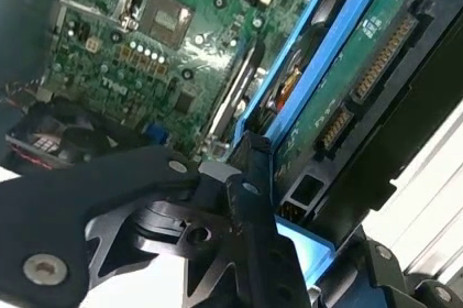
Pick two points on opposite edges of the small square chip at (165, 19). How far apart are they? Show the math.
True size ≈ 4.2 cm
Opposite edges: (144, 10), (187, 29)
Apparent size = √((187 − 144)² + (29 − 10)²) = 47 px
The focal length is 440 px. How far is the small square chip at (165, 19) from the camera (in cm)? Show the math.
Depth = focal length × true size ÷ apparent size = 440 × 4.2 ÷ 47 = 39.3 cm
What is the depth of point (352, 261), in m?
0.126
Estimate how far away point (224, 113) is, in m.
0.378
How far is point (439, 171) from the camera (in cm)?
49.9
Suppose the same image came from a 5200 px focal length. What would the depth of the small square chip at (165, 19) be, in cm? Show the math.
Depth = focal length × true size ÷ apparent size = 5200 × 4.2 ÷ 47 = 464.7 cm
